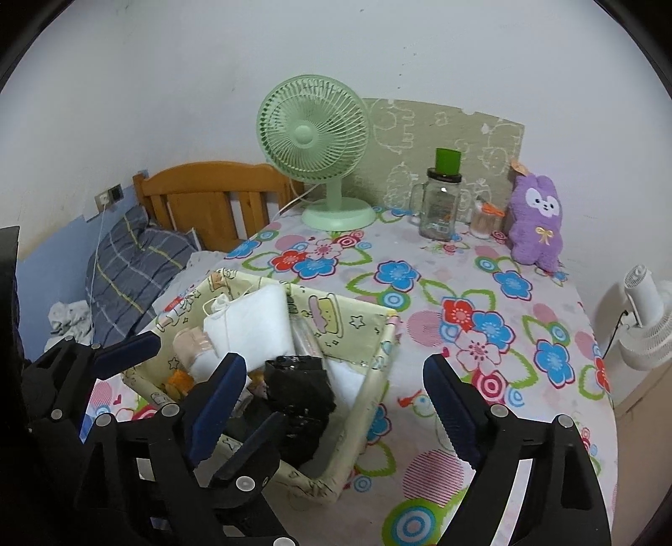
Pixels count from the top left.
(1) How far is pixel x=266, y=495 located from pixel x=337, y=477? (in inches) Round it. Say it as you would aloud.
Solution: five inches
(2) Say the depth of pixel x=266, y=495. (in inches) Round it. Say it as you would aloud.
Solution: seven inches
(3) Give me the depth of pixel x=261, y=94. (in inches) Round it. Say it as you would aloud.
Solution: twenty-two inches
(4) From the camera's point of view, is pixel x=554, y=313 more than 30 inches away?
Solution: no
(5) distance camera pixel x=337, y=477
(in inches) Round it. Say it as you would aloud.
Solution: four inches
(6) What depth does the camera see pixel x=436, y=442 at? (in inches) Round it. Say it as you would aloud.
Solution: eight inches
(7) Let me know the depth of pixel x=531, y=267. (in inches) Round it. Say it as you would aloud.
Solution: seventeen inches
